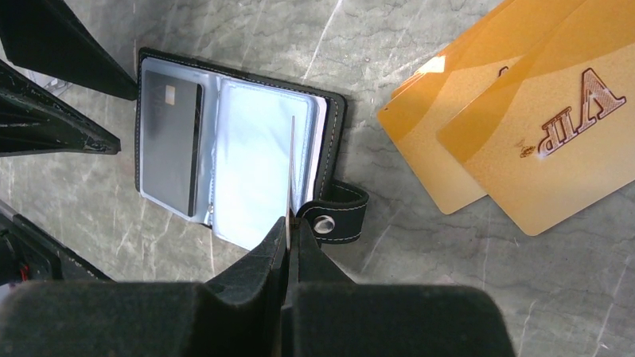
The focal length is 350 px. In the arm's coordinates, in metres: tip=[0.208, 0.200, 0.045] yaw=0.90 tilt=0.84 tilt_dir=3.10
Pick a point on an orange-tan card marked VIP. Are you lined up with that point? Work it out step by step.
Orange-tan card marked VIP: pixel (539, 139)
Where the gripper would land if it went straight down: (329, 207)
Offset right in the image ≈ 0.084 m
Offset up in the image ≈ 0.039 m
Image right, in the arm's axes = (cos(yaw), sin(yaw)) = (cos(0.90), sin(0.90)) = (0.622, 0.783)
Image up, in the arm's axes = (-sin(yaw), cos(yaw)) = (-0.783, 0.622)
Move = offset right × image right + offset up × image up = 0.084 × (0.622, 0.783) + 0.039 × (-0.783, 0.622) = (0.022, 0.090) m
New position = tip + move = (0.208, 0.200) + (0.022, 0.090) = (0.230, 0.290) m
Distance to move = √(0.022² + 0.090²) = 0.093 m
Lined up (within 0.02 m)? 0.093 ≥ 0.02, so no
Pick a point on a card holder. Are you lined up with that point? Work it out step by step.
Card holder: pixel (216, 111)
Where the gripper would land if it went straight down: (329, 207)
Offset right in the image ≈ -0.072 m
Offset up in the image ≈ 0.047 m
Image right, in the arm's axes = (cos(yaw), sin(yaw)) = (cos(0.90), sin(0.90)) = (0.622, 0.783)
Image up, in the arm's axes = (-sin(yaw), cos(yaw)) = (-0.783, 0.622)
Move = offset right × image right + offset up × image up = -0.072 × (0.622, 0.783) + 0.047 × (-0.783, 0.622) = (-0.082, -0.027) m
New position = tip + move = (0.208, 0.200) + (-0.082, -0.027) = (0.126, 0.173) m
Distance to move = √((-0.082)² + (-0.027)²) = 0.086 m
Lined up (within 0.02 m)? 0.086 ≥ 0.02, so no
